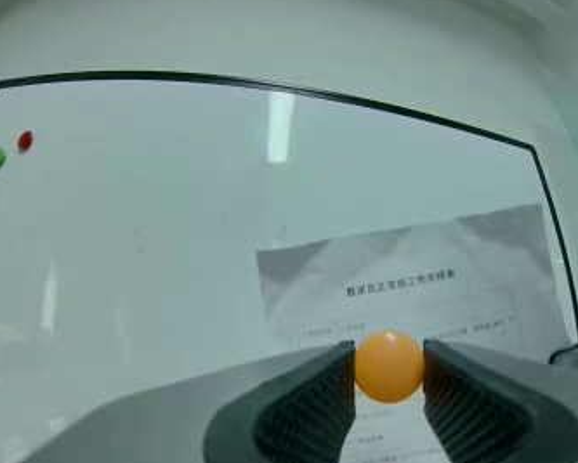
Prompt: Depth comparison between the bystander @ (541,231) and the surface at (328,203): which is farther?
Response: I don't see a bystander.

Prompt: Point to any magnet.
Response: (389,365)

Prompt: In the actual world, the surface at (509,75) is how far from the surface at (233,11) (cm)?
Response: Roughly 143.0cm in a straight line.

